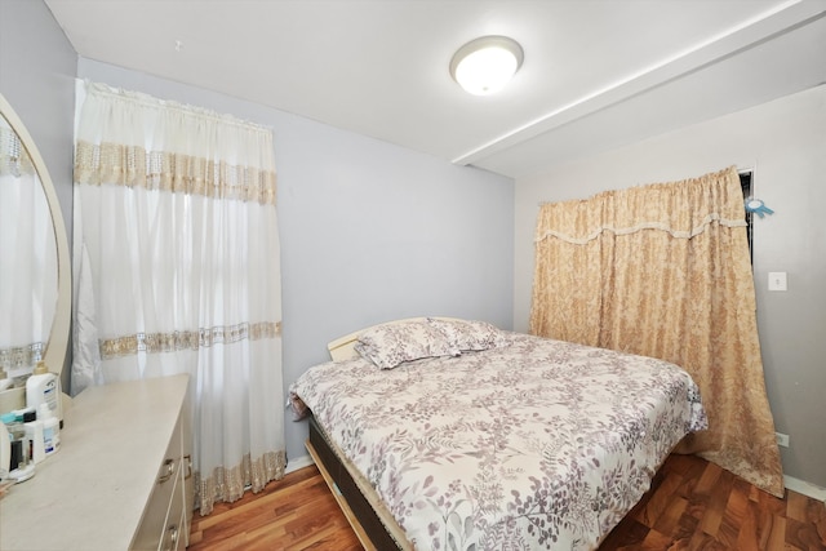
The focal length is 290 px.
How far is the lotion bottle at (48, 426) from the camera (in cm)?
86.1
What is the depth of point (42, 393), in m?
0.933
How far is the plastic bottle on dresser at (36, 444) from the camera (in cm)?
81.3
